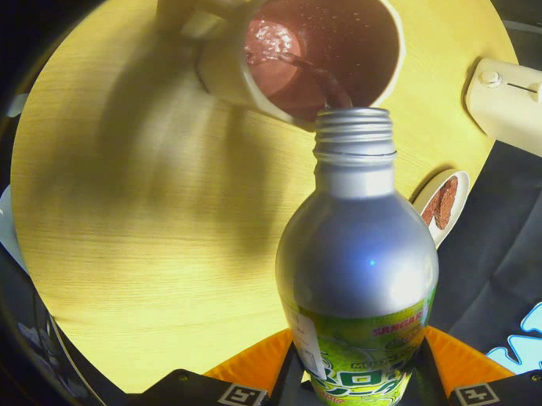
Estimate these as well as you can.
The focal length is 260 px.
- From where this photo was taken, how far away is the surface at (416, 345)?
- The camera is 8.2 cm from the surface at (416, 345).
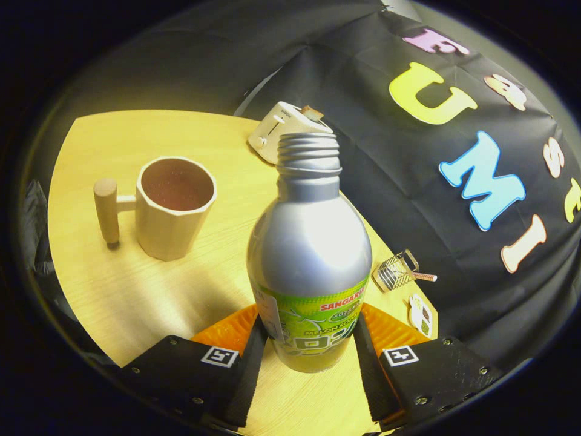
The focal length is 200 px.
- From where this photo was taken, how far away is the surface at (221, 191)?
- The camera is 36.5 cm from the surface at (221, 191).
